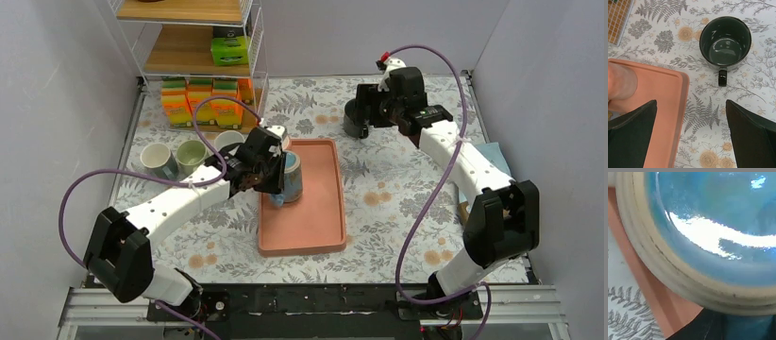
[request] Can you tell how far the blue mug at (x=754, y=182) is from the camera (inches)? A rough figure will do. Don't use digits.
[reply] four inches
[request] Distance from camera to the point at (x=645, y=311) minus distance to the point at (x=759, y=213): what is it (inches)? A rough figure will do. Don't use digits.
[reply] seven inches
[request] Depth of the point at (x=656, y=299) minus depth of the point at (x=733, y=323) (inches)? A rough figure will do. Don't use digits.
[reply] four inches
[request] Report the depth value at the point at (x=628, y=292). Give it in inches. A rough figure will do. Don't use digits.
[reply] ten inches
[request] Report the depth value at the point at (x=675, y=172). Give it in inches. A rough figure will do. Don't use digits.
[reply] four inches
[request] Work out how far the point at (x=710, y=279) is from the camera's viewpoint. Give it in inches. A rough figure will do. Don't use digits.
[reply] four inches
